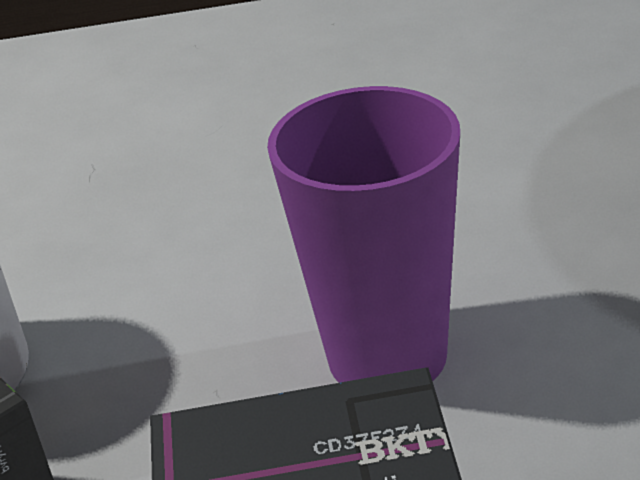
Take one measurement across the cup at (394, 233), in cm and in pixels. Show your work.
Real span: about 5.8 cm
Opposite edges: (292, 235), (454, 232)
Span in pixels = sqrt((454 - 292)^2 + (235 - 232)^2) = 162 px
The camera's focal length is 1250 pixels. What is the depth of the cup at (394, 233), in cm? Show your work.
Depth = focal length * real span / span in pixels = 1250 * 5.8 / 162 = 44.8 cm
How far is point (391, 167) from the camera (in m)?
0.478
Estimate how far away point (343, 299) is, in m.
0.450
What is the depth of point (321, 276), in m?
0.448
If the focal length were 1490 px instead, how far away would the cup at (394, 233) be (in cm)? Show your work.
Depth = focal length * real span / span in pixels = 1490 * 5.8 / 162 = 53.3 cm
